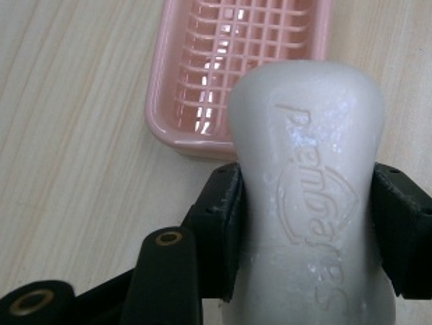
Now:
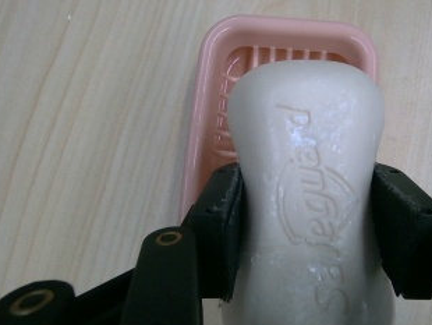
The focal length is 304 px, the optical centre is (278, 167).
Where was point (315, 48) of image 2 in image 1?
out of view
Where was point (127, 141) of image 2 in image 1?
[112, 49]
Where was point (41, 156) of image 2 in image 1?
[35, 60]
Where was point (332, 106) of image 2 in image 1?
moved
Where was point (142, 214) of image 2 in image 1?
[122, 112]
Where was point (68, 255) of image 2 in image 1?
[54, 146]
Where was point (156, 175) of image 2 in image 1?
[136, 78]
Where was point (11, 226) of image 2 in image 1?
[6, 119]
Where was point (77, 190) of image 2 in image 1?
[65, 90]
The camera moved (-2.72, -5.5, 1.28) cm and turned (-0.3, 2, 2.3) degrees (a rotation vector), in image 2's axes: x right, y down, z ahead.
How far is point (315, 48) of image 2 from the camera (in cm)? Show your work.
In image 1: out of view, so can't triangulate
Depth by eye ≈ 15.1 cm
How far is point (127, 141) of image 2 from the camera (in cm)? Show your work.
In image 1: (112, 49)
Lens distortion: small
Without the rotation = (112, 49) rotated by (0.3, -2, -2.3) degrees = (93, 52)
Shift in y = 52 - 141 = -89 px
Pixels from centre = 52 - 167 = -115 px
Depth = (focal length × move down - pixels from centre × move ahead) / shift = (304 × (-5.5) - (-115) × 1.28) / (-89) = (-1672 - (-147.2)) / (-89) = -1524.8 / (-89) = 17.1 cm
